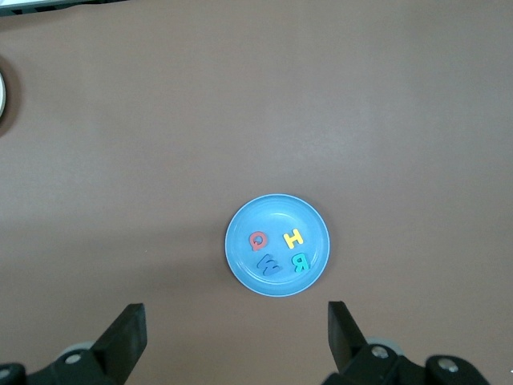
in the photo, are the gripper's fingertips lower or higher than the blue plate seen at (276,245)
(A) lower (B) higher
A

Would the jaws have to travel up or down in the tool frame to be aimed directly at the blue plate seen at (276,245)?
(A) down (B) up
A

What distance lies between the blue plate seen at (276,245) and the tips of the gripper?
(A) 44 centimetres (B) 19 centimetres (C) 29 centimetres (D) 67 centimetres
A

